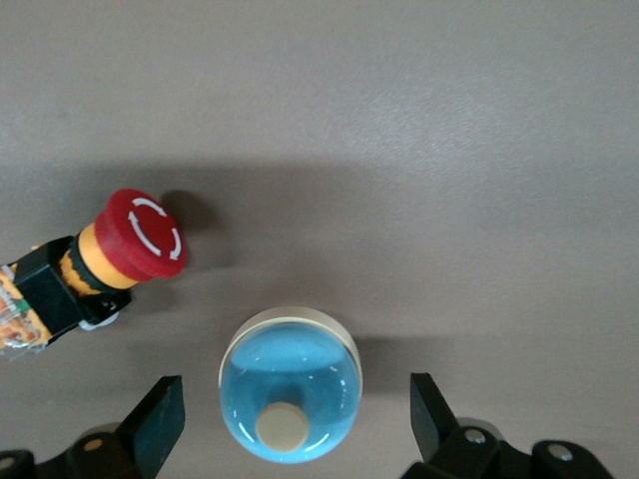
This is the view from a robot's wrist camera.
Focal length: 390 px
L/R of the red emergency-stop button near x=100, y=260 w.r.t. gripper	left
Image-frame vertical shift to point the jaws at the red emergency-stop button near x=100, y=260	up
distance from fingertips to the blue bell near x=289, y=386	2cm
